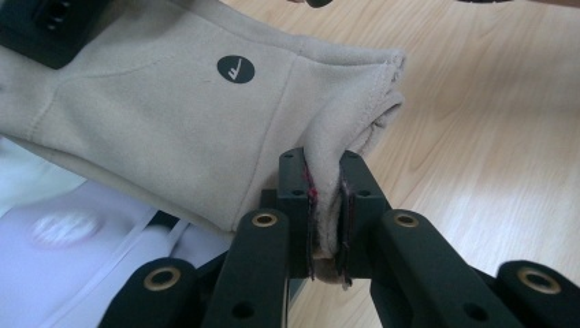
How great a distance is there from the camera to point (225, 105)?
0.453 ft

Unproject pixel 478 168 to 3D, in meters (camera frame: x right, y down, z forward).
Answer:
(0.149, 0.004, 0.231)

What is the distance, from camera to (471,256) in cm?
20.0

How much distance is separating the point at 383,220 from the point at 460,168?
0.196 m

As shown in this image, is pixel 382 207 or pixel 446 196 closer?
pixel 382 207

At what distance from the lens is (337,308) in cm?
19.0

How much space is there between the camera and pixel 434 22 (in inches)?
12.61

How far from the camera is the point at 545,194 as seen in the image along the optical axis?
0.216 m

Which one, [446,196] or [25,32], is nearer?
[25,32]

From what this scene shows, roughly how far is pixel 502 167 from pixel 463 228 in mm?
65

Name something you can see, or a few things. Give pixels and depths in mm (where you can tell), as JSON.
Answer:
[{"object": "small black round logo", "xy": [235, 70]}, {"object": "beige garment", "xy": [328, 197], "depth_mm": 87}]

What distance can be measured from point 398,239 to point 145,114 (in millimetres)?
120

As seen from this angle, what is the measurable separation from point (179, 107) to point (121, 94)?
0.028m

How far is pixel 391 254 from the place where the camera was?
64mm

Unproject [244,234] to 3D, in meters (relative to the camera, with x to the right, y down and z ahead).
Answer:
(-0.010, 0.016, 0.065)

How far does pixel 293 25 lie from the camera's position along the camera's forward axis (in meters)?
0.334

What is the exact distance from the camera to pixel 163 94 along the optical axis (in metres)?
0.139

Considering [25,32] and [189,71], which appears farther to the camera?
[189,71]
